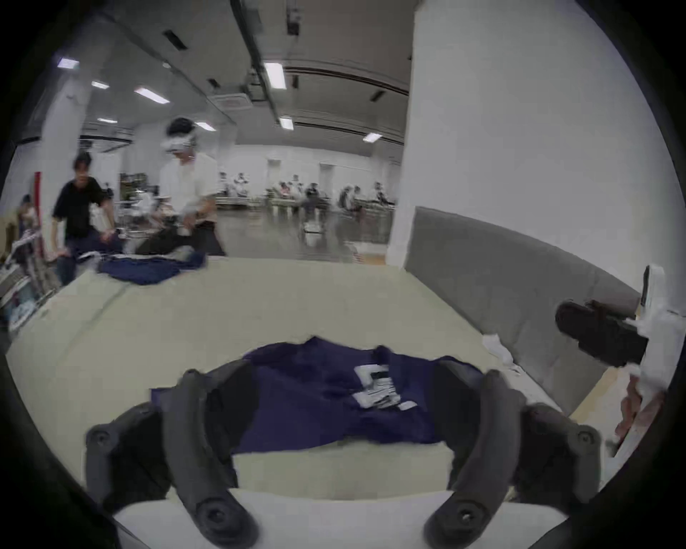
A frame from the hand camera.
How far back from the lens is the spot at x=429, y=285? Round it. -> About 38 inches
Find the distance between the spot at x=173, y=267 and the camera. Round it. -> About 29 inches
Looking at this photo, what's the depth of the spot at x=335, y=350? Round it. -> About 17 inches
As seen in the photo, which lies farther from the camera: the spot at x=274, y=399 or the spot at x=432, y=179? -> The spot at x=432, y=179
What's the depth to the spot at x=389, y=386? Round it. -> About 14 inches
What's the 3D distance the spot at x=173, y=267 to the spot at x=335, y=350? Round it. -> About 34 inches
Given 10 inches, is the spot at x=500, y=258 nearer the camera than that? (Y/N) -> N
